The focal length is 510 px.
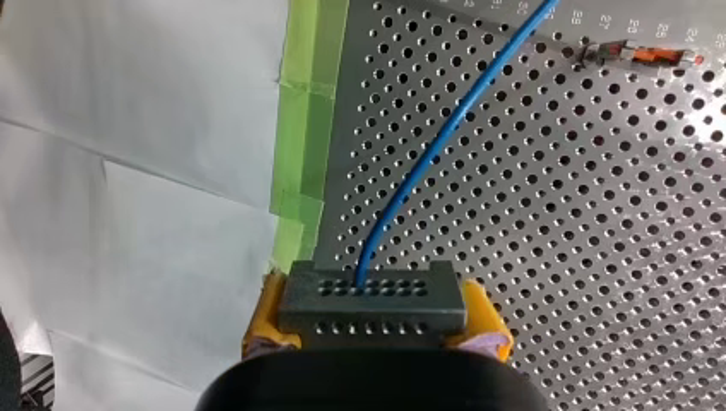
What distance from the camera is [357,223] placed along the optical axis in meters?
0.47

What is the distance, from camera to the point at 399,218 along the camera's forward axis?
461 mm

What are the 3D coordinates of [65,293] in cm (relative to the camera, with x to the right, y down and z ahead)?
(-34.9, 8.6, 60.3)

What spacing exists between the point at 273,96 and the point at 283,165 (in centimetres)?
6.1

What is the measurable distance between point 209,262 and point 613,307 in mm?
381

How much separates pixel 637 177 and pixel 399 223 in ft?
0.64

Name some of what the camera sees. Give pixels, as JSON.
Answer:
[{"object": "blue cable", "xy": [442, 139]}, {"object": "dark grey connector", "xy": [372, 290]}]

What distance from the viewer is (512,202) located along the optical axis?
1.423 ft

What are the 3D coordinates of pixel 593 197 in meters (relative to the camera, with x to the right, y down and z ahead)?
(0.184, -0.018, 0.418)

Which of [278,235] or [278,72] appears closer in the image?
[278,72]

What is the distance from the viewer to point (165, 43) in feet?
1.52

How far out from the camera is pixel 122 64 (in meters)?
0.48

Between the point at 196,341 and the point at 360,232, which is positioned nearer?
the point at 360,232

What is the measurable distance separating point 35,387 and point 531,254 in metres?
0.65

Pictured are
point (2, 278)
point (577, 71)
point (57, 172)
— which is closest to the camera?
point (577, 71)

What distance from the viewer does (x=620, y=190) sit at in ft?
1.35

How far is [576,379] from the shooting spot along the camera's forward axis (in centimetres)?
46.7

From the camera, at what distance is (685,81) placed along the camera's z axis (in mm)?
379
